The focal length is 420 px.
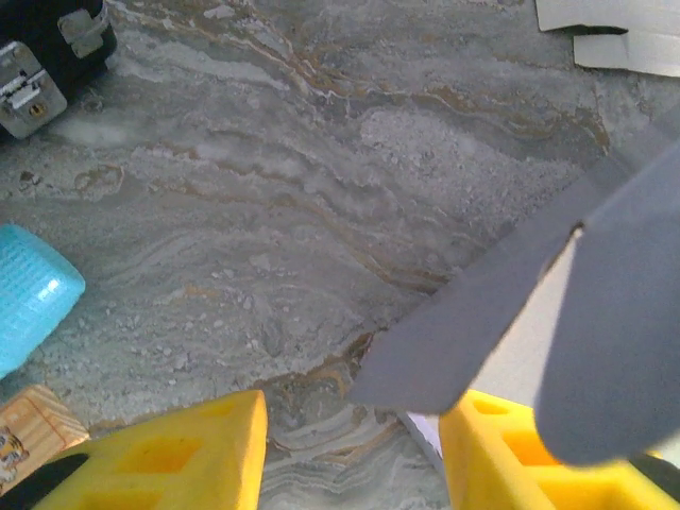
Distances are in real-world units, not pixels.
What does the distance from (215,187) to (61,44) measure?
0.270 feet

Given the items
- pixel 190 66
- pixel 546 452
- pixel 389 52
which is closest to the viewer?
pixel 546 452

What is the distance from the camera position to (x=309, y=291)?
204mm

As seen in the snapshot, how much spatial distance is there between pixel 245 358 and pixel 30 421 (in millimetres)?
83

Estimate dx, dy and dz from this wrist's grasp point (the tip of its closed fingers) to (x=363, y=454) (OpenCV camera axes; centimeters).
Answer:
(0.7, 5.7, 9.9)

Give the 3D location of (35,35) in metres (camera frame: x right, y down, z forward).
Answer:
(-0.117, -0.083, 0.155)

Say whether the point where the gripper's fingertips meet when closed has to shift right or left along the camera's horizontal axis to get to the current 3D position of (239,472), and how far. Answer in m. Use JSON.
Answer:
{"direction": "left", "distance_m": 0.020}

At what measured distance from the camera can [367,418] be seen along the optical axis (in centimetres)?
19.6

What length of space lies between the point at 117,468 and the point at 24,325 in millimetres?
117

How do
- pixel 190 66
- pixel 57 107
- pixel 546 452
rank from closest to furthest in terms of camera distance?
pixel 546 452
pixel 57 107
pixel 190 66

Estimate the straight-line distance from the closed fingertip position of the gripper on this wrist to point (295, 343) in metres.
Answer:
0.107

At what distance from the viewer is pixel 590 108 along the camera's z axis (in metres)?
0.271

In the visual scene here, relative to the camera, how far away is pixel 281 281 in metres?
0.202

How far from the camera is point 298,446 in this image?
187 mm

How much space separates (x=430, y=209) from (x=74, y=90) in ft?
0.600

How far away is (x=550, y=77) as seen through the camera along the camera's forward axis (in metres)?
0.270

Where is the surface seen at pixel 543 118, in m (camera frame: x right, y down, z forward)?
(0.125, -0.086, 0.261)

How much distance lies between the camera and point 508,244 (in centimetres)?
23.3

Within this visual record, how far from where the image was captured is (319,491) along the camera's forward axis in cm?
18.5

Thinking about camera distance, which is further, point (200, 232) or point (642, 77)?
point (642, 77)

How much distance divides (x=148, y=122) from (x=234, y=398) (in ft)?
0.565

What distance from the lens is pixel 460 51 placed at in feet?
0.850

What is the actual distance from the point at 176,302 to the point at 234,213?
50 mm

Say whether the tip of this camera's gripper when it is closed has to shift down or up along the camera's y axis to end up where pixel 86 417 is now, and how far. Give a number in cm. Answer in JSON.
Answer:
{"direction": "down", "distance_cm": 3.2}

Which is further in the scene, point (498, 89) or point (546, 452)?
point (498, 89)

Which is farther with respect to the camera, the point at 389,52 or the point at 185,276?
the point at 389,52

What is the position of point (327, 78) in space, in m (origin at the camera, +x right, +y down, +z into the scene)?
(-0.010, -0.100, 0.234)
